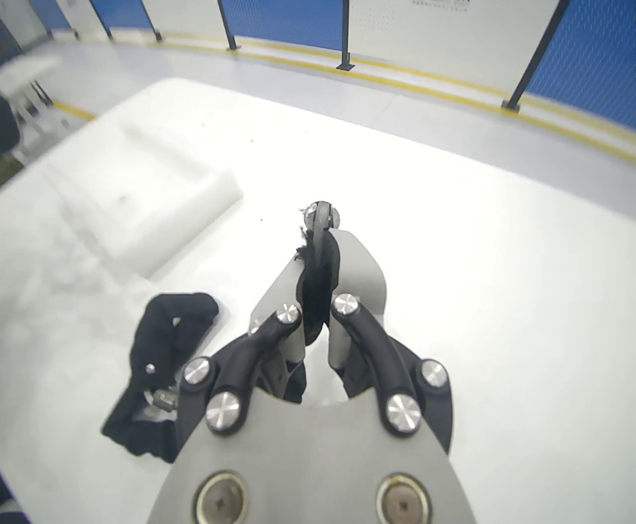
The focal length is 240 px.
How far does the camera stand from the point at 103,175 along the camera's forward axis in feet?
1.093

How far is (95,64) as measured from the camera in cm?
270.8

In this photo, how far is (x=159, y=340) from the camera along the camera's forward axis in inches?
7.71

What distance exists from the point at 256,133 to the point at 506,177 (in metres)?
0.379

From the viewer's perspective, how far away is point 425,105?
1782 millimetres

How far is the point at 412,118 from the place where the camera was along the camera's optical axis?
170.2cm

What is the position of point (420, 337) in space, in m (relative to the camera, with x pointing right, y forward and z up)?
(0.095, 0.218, -0.079)

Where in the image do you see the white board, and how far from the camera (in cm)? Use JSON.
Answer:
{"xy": [437, 19], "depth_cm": 162.1}

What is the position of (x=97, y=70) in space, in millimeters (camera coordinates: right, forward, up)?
(-2685, 2594, 2222)

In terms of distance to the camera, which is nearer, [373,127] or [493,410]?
[493,410]

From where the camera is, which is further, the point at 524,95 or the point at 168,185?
the point at 524,95

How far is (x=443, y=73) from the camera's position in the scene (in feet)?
6.149

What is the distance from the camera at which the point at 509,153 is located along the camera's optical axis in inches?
57.90

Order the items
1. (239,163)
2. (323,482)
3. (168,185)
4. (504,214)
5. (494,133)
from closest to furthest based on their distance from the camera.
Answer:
1. (323,482)
2. (504,214)
3. (168,185)
4. (239,163)
5. (494,133)

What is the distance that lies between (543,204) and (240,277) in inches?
15.13

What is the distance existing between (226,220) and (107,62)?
419.7cm

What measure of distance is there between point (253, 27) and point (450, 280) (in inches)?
130.55

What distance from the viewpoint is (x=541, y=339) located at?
8.26 inches
